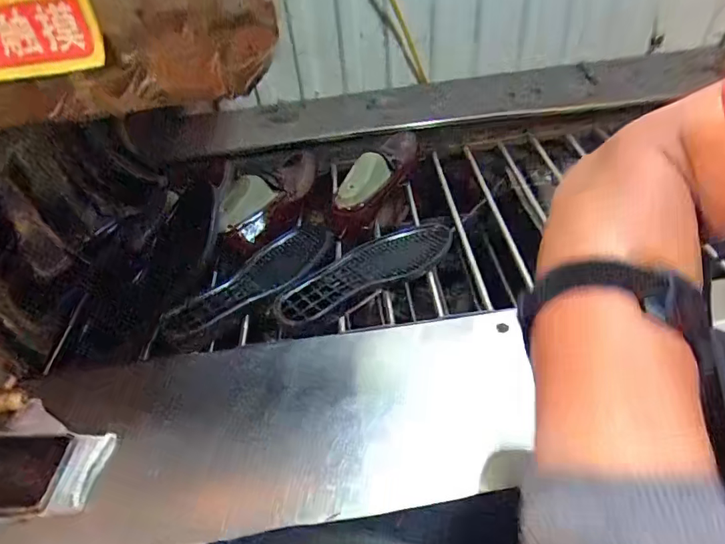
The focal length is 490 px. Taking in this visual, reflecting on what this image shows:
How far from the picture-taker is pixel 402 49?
108.7cm

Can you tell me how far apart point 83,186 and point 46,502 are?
436 mm

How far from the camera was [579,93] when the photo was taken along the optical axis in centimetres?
115.8

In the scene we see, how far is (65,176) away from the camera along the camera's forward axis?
2.281 feet

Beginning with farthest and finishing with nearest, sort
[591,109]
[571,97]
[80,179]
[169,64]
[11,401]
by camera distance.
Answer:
[571,97]
[591,109]
[80,179]
[11,401]
[169,64]

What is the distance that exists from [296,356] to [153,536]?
35.1 centimetres

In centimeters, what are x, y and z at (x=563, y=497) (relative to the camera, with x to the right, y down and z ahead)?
(6.7, 7.5, 16.3)

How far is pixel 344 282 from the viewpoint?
0.682 meters

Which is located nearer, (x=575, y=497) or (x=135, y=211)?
(x=575, y=497)

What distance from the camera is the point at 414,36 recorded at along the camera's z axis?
1001 mm

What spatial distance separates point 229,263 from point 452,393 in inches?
14.88

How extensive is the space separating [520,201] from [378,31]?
18.77 inches

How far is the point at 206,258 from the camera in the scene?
0.717 metres

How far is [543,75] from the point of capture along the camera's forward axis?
1.020m

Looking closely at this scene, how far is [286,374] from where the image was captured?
21.84 inches

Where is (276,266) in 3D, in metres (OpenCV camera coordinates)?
(-0.130, -0.009, 0.736)

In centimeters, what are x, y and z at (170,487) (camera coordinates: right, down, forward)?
(-27.0, 30.2, 68.9)

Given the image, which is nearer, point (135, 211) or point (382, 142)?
point (135, 211)

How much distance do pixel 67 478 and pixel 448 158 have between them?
2.457 ft

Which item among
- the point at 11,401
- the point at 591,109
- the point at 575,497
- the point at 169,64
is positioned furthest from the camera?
the point at 591,109

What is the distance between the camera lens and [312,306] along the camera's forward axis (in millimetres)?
643

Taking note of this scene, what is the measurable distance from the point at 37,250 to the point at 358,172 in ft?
1.431

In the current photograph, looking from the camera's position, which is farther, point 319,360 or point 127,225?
point 127,225
